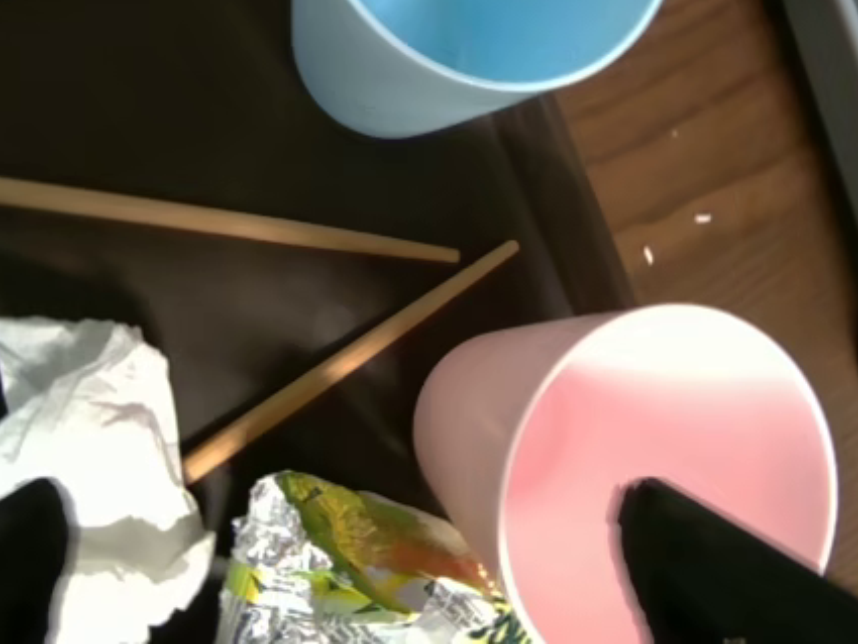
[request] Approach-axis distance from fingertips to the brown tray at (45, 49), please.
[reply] About 12.2 cm, forward only.
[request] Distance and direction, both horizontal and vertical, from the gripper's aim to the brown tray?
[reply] Roughly 8.5 cm left and 5.0 cm up.
